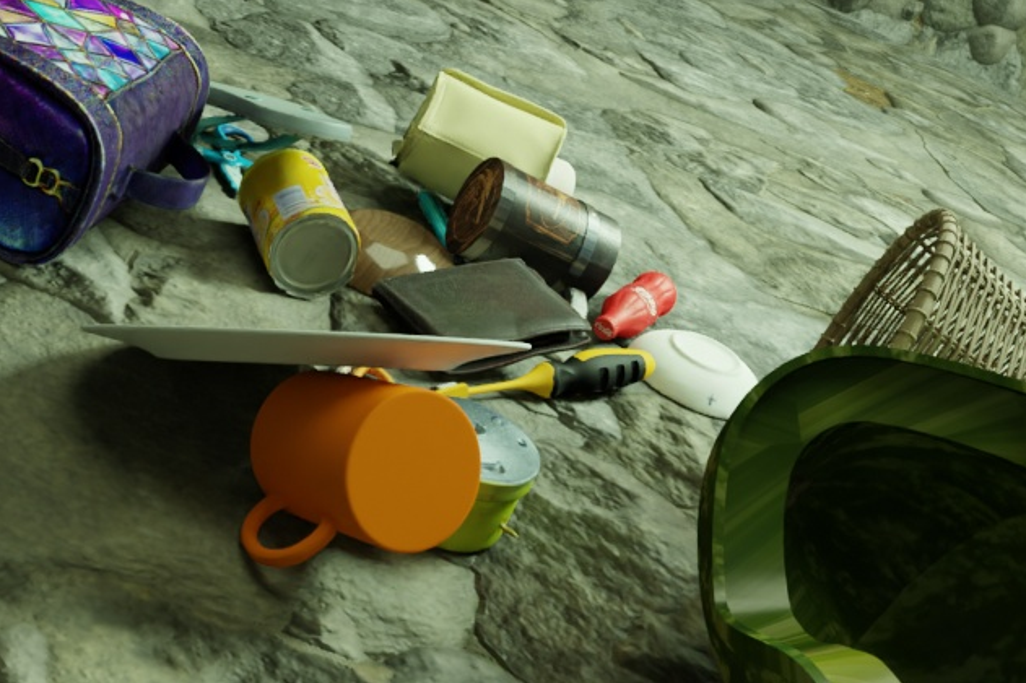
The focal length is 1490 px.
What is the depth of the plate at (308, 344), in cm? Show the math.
Edge pixels: (104, 338), (529, 352)
Physical size across the line of sight ~ 23.1 cm
Apparent size = sqrt((529 - 104)**2 + (352 - 338)**2) = 425 px
Depth = focal length * physical size / apparent size = 1490 * 23.1 / 425 = 81.0 cm
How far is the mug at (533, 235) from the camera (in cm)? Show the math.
Edge pixels: (454, 196), (609, 276)
Physical size across the line of sight ~ 13.0 cm
Apparent size = sqrt((609 - 454)**2 + (276 - 196)**2) = 174 px
Depth = focal length * physical size / apparent size = 1490 * 13.0 / 174 = 111.3 cm
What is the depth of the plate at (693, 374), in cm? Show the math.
Edge pixels: (633, 339), (741, 401)
Physical size across the line of sight ~ 9.1 cm
Apparent size = sqrt((741 - 633)**2 + (401 - 339)**2) = 125 px
Depth = focal length * physical size / apparent size = 1490 * 9.1 / 125 = 108.5 cm
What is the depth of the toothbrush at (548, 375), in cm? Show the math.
Edge pixels: (442, 395), (654, 359)
Physical size across the line of sight ~ 14.2 cm
Apparent size = sqrt((654 - 442)**2 + (395 - 359)**2) = 215 px
Depth = focal length * physical size / apparent size = 1490 * 14.2 / 215 = 98.4 cm
